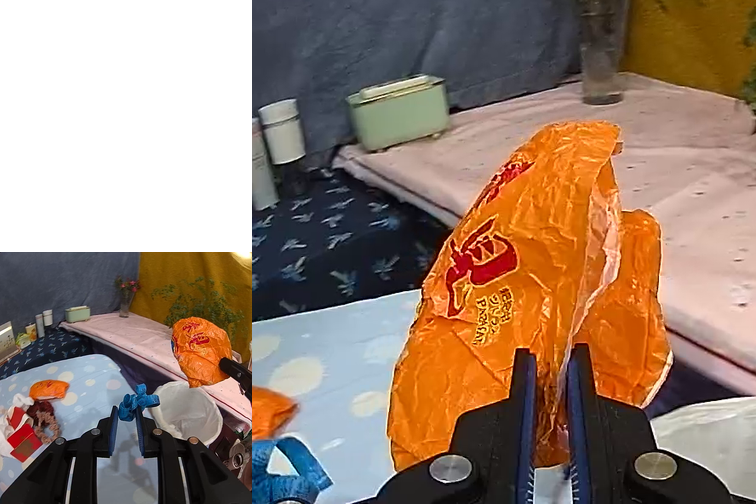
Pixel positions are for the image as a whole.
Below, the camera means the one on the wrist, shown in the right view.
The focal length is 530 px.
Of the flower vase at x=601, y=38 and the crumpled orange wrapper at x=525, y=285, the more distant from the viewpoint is the flower vase.
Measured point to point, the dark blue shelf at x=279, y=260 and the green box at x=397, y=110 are 14.6 inches apart.
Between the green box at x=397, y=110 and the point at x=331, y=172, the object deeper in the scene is the point at x=331, y=172.
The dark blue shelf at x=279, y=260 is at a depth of 32.5 inches.
